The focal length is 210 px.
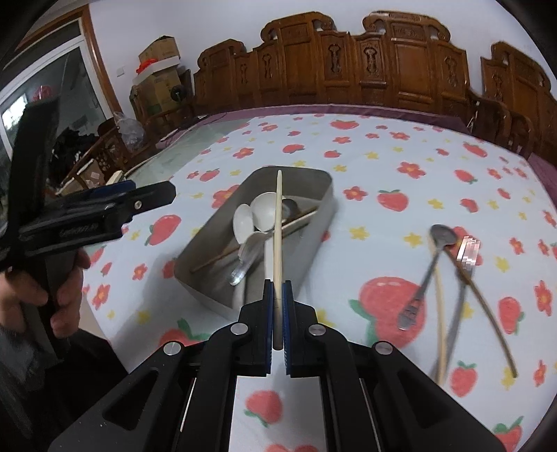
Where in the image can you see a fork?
(460,300)

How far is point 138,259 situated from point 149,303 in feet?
0.36

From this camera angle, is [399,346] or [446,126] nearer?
[399,346]

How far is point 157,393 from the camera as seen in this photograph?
4.4 cm

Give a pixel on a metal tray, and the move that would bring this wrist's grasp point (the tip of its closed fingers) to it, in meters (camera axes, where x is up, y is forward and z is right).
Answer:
(324, 205), offset (0.069, 0.110, 0.052)

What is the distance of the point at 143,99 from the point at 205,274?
2.02 m

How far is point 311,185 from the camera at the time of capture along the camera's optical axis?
0.973ft

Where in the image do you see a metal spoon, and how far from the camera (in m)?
(444, 234), 0.214 m

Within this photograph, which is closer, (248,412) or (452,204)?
(248,412)

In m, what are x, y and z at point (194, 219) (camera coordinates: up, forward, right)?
(0.026, 0.358, -0.147)

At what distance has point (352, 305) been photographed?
0.20 metres

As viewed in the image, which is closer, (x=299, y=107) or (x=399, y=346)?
(x=399, y=346)

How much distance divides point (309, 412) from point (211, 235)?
22.5 centimetres

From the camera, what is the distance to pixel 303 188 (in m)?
0.31

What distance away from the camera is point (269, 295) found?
0.349 ft

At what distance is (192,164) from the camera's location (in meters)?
0.54

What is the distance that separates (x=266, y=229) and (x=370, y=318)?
6.44 inches

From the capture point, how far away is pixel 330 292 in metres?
0.21

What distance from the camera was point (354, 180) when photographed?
33.4cm

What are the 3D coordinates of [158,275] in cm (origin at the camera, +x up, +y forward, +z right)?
(-6.2, 28.3, -17.9)

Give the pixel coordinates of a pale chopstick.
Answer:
(277, 226)
